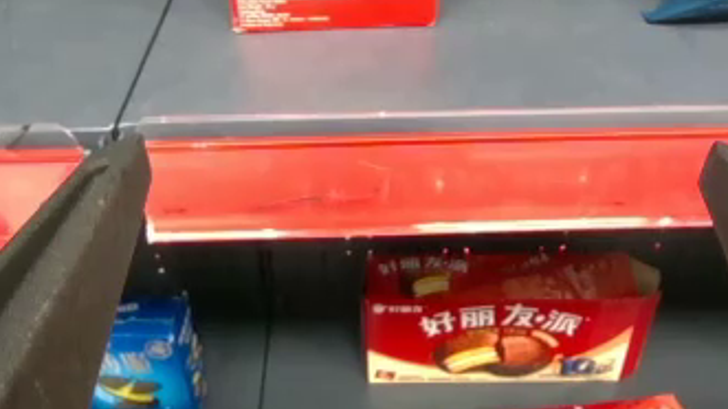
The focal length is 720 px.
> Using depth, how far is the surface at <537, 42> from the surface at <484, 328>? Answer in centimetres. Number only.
36.5
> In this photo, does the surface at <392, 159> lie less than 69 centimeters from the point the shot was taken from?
yes
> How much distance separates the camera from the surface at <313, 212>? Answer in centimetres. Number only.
29.2
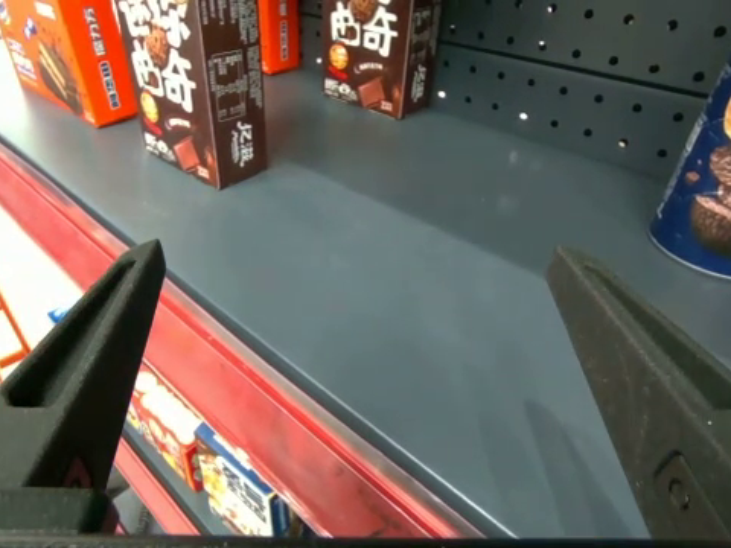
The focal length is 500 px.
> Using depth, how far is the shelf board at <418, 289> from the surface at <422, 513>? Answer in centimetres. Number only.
11.4
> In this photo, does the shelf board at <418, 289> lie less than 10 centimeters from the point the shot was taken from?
no
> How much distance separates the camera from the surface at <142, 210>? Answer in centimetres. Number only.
30.9
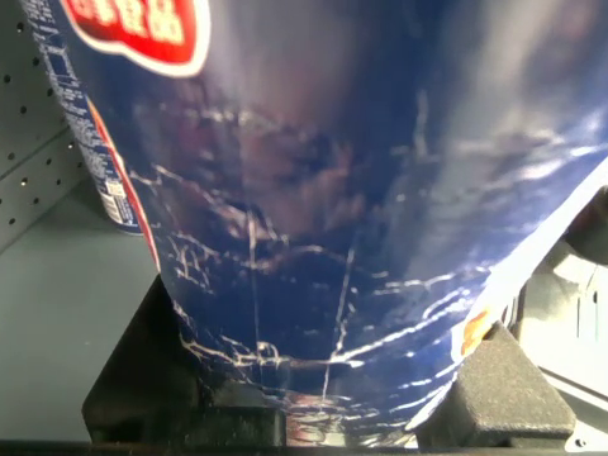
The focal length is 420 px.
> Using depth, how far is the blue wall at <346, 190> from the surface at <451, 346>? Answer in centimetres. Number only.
3.5
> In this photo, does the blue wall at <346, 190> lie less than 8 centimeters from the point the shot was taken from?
yes
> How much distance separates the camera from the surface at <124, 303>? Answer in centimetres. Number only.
29.5
